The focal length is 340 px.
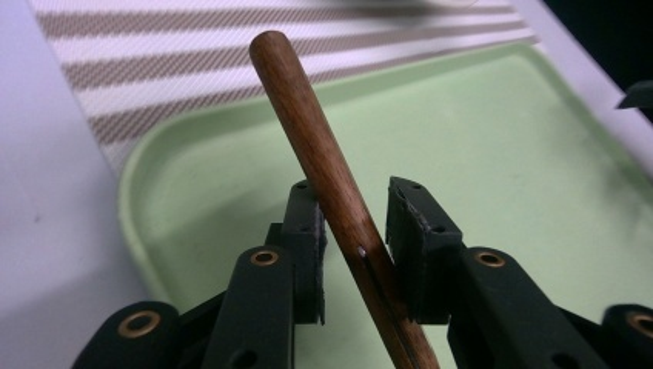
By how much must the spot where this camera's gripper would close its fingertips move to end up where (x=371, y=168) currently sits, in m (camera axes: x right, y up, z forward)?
(0.012, 0.015, 0.047)

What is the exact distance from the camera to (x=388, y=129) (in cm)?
17.8

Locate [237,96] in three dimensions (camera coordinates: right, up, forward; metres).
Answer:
(-0.039, 0.039, 0.145)

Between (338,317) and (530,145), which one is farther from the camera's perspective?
(530,145)

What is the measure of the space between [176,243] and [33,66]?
0.078 m

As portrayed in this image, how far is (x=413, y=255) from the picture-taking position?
3.10 inches

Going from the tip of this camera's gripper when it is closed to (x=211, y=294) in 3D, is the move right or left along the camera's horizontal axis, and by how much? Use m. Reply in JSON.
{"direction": "left", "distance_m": 0.046}

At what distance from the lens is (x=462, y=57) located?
236 millimetres

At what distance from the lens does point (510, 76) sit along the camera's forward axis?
285 millimetres

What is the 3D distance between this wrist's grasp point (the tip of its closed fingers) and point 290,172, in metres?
0.037

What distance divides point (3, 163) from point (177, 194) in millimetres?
47

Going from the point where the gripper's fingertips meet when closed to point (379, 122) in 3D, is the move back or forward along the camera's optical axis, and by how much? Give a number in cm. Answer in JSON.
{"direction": "forward", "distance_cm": 6.4}

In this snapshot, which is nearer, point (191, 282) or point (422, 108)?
point (191, 282)

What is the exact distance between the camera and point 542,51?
14.37 inches

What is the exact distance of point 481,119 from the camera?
23.1cm

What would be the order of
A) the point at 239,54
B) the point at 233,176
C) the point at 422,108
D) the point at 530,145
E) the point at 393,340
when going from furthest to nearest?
1. the point at 530,145
2. the point at 422,108
3. the point at 239,54
4. the point at 233,176
5. the point at 393,340

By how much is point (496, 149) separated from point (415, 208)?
16.9cm

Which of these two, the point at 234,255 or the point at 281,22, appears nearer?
the point at 234,255

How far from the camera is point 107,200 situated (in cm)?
10.5

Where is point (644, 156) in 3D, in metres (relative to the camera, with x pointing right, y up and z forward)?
(0.347, 0.031, 0.363)

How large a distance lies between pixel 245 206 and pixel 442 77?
0.173m

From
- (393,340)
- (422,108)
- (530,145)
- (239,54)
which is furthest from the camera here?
(530,145)

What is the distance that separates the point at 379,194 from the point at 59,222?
11.9cm

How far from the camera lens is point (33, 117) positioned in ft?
0.344

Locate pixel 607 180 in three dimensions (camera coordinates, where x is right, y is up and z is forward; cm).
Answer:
(24.2, 0.4, 28.6)

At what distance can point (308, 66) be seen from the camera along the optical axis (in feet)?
0.569

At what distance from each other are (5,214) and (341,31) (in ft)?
0.583
